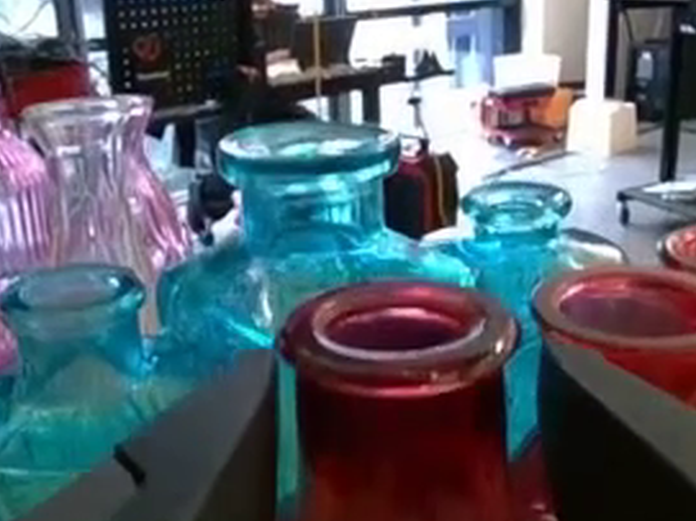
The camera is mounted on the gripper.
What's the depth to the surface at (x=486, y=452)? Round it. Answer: 10 centimeters.
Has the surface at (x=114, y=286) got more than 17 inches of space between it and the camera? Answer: No.
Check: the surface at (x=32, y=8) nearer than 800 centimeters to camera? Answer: Yes.
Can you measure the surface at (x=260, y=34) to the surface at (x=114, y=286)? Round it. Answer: 252 centimeters.
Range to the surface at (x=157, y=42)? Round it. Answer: 233 centimeters.
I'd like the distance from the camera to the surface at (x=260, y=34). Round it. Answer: 259 centimeters.
